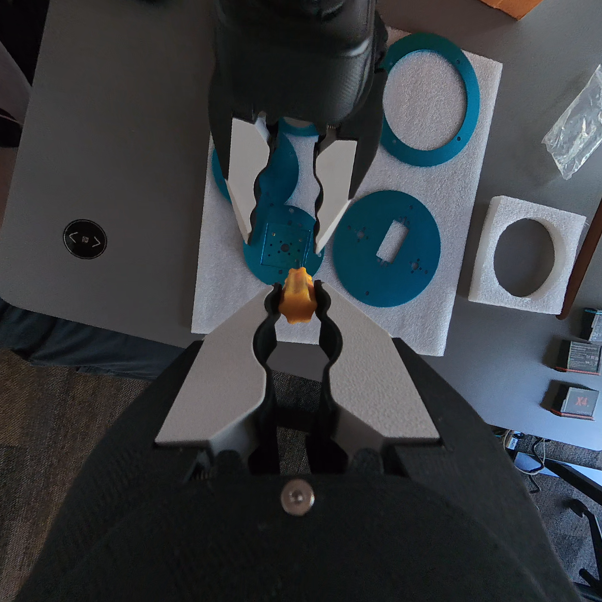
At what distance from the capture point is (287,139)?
0.259 m

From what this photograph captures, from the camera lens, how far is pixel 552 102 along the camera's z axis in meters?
0.303

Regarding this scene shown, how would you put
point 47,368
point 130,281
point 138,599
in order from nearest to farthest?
point 138,599 → point 130,281 → point 47,368

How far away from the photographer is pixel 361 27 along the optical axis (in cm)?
6.8

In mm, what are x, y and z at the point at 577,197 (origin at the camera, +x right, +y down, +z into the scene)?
(324, -120, 322)

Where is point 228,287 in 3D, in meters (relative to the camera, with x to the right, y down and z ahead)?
(-0.072, -0.013, 0.269)

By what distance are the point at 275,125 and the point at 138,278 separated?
0.182 metres

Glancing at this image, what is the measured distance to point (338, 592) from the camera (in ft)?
0.126

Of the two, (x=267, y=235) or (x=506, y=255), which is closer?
(x=267, y=235)

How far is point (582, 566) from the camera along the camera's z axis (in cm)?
134.1

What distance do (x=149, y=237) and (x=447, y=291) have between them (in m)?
0.314

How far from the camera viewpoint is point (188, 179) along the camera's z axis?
0.835 feet

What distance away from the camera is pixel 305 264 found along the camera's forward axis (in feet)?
0.899

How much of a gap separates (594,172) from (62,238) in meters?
0.569

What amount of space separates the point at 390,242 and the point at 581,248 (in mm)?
251

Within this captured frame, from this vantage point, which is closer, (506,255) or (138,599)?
(138,599)

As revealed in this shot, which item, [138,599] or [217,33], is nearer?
[138,599]

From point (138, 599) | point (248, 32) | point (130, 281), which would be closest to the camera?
point (138, 599)

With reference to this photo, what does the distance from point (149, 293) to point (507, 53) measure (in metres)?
0.438

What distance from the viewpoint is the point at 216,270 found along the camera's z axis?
0.265 meters

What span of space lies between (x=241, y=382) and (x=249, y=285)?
0.201 m

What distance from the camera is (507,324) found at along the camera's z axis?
328 millimetres

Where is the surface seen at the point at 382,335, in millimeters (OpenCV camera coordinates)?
(28, 13, 96)
